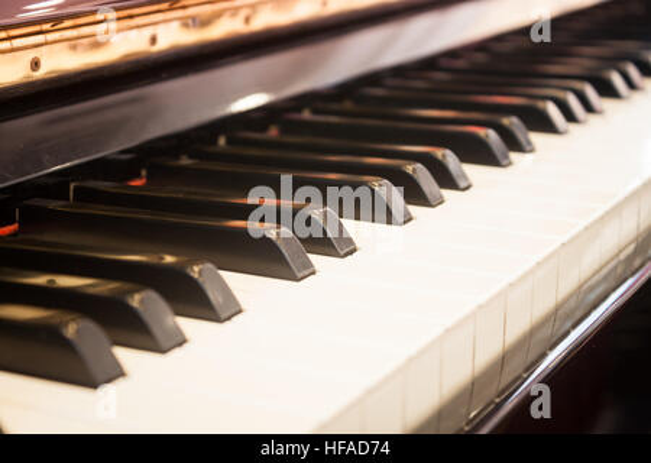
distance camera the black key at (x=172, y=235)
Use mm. It's about 407 mm away.
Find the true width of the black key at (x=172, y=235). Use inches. I'd estimate 0.4 in.
